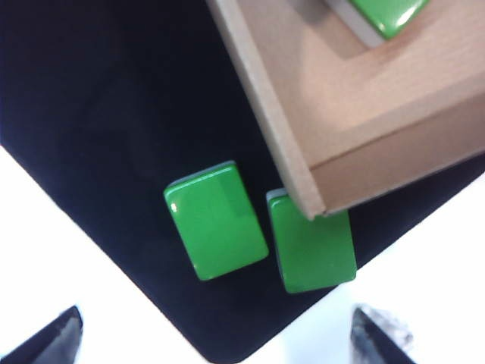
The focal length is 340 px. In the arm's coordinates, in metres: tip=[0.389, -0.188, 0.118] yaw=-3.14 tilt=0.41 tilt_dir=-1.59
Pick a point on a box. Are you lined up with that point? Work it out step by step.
Box: at (358, 120)
Spot straight below the gripper: (226, 258)
Offset right in the image ≈ 0.060 m
Offset up in the image ≈ 0.062 m
Image right, in the arm's axes = (cos(yaw), sin(yaw)) = (cos(-3.14), sin(-3.14)) = (-1.000, -0.002)
Image up, in the arm's axes = (-sin(yaw), cos(yaw)) = (0.002, -1.000)
Move = offset right · image right + offset up · image up = 0.060 · (-1.000, -0.002) + 0.062 · (0.002, -1.000) = (-0.060, -0.062) m
Goal = tip + move = (0.389, -0.188) + (-0.060, -0.062) = (0.329, -0.250) m
Length of the move = √((-0.060)² + (-0.062)²) = 0.086 m
Lined up (within 0.02 m)? 0.086 ≥ 0.02, so no
